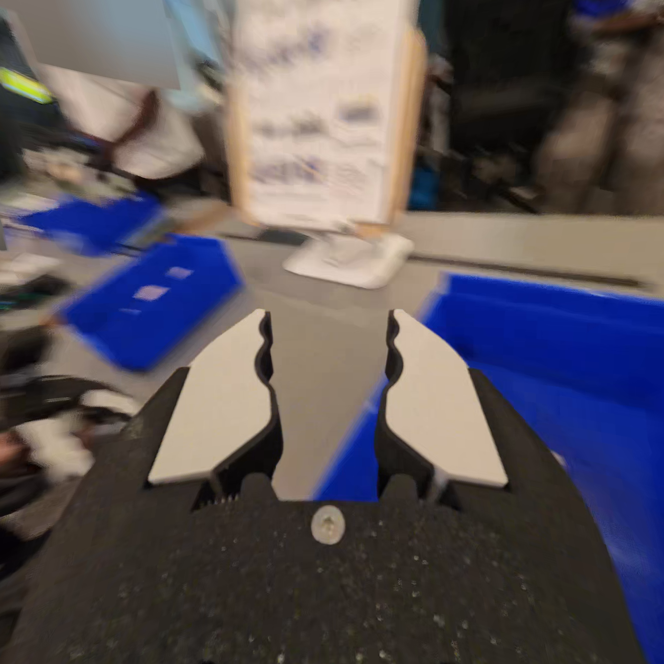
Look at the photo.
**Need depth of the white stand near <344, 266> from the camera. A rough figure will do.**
I'd estimate 56 centimetres.

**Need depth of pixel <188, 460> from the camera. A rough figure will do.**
I'd estimate 6 centimetres.

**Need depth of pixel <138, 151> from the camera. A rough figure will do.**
I'd estimate 115 centimetres.

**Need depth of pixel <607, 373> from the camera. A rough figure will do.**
I'd estimate 27 centimetres.

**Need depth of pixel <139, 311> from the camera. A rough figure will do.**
I'd estimate 46 centimetres.

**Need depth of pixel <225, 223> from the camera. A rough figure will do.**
I'd estimate 93 centimetres.

